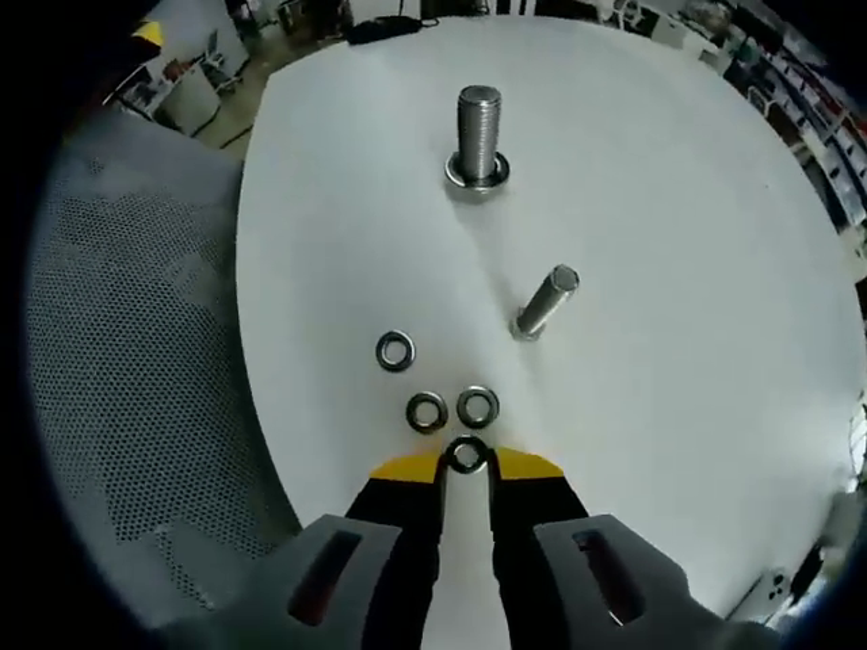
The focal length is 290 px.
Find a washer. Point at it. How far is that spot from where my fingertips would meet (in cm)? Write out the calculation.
Where the fingertips would meet: at (480, 442), depth ≈ 12.8 cm
Washer: at (477, 392), depth ≈ 13.0 cm
Ahead = object depth − fingertip depth = 13.0 − 12.8 = 0.2 cm
Right of the fingertips ≈ -0.2 cm
Down from the fingertips ≈ -2.5 cm
Total distance = √(ahead² + right² + down²) = √(0.2² + (-0.2)² + (-2.5)²) = 2.5 cm
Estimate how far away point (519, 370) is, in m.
0.132
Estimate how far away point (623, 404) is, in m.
0.126
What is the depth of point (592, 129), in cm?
17.4
